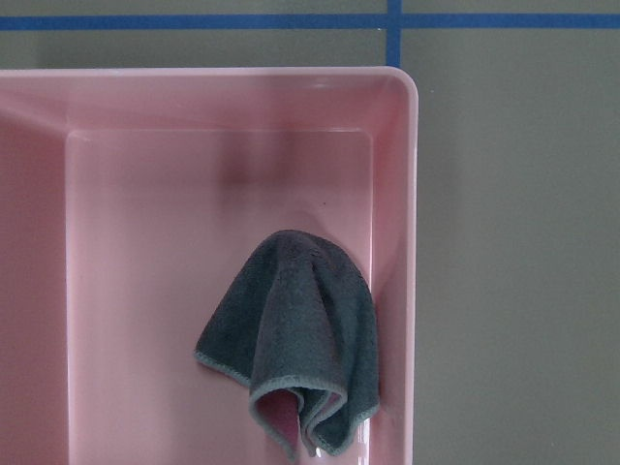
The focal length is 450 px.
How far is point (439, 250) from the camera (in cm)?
32.2
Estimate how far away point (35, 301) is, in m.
0.295
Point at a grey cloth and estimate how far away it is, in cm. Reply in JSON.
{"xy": [292, 329], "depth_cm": 25.2}
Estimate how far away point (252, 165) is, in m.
0.321
